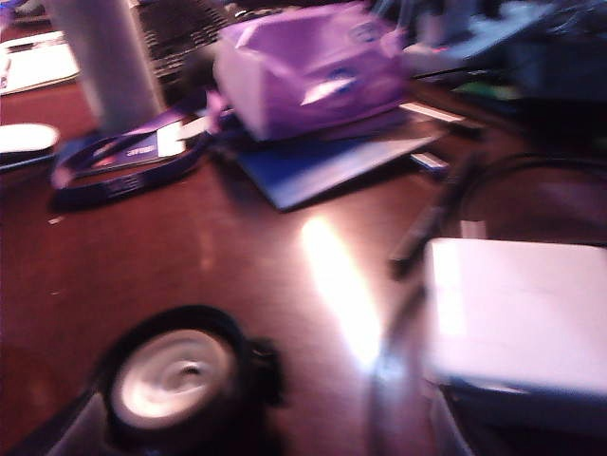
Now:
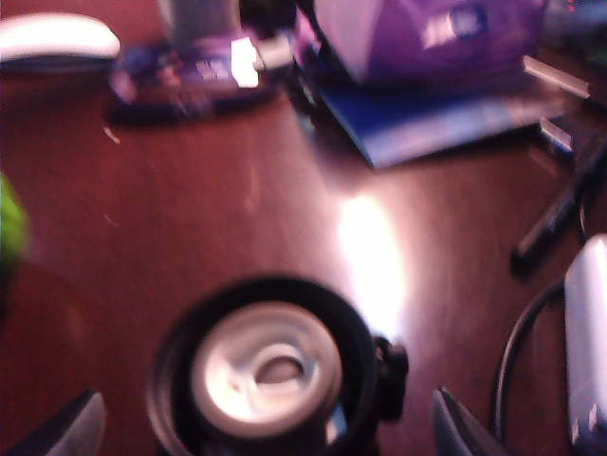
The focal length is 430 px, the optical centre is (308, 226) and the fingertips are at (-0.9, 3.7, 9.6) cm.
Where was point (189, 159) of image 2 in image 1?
[123, 228]
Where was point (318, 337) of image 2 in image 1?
[211, 349]
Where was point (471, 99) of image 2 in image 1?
[357, 140]
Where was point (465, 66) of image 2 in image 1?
[346, 113]
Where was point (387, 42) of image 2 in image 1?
[274, 103]
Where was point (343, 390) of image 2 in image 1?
[232, 384]
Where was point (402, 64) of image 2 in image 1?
[292, 119]
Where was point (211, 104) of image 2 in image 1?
[138, 177]
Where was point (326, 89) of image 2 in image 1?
[237, 150]
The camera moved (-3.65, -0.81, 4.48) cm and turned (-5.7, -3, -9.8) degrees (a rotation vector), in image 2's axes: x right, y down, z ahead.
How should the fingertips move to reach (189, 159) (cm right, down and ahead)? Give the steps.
Same point in image 1: (123, 228)
Lens distortion: small
With the camera's turn undone = (123, 228) rotated by (5.7, 3, 9.8) degrees = (154, 156)
Disparity in x = 154 - 189 = -35 px
Pixels from centre = 154 - 308 = -154 px
Depth = (focal length × move right - pixels from centre × move ahead) / disparity = (430 × (-3.65) - (-154) × 4.48) / (-35) = (-1569.5 - (-689.92)) / (-35) = -879.58 / (-35) = 25.1 cm
Right of the camera = (x - centre x) × depth / focal length = (189 - 308) × 25.1 / 430 = -6.9 cm
Down from the camera = (y - centre y) × depth / focal length = (159 - 226) × 25.1 / 430 = -3.9 cm
From the fingertips = (right, down, depth) - fingertips = (-6.9, -3.9, 25.1) - (-0.9, 3.7, 9.6) = (-6.0, -7.6, 15.5) cm
Between the fingers? no
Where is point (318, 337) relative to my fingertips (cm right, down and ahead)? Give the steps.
Same point in image 1: (211, 349)
Lens distortion: small
With the camera's turn undone = (211, 349) rotated by (5.7, 3, 9.8) degrees = (221, 287)
Disparity in x = 221 - 318 = -97 px
Pixels from centre = 221 - 308 = -87 px
Depth = (focal length × move right - pixels from centre × move ahead) / disparity = (430 × (-3.65) - (-87) × 4.48) / (-97) = (-1569.5 - (-389.76)) / (-97) = -1179.74 / (-97) = 12.2 cm
Right of the camera = (x - centre x) × depth / focal length = (318 - 308) × 12.2 / 430 = 0.3 cm
Down from the camera = (y - centre y) × depth / focal length = (337 - 226) × 12.2 / 430 = 3.1 cm
From the fingertips = (right, down, depth) - fingertips = (0.3, 3.1, 12.2) - (-0.9, 3.7, 9.6) = (1.2, -0.6, 2.6) cm
Between the fingers? no
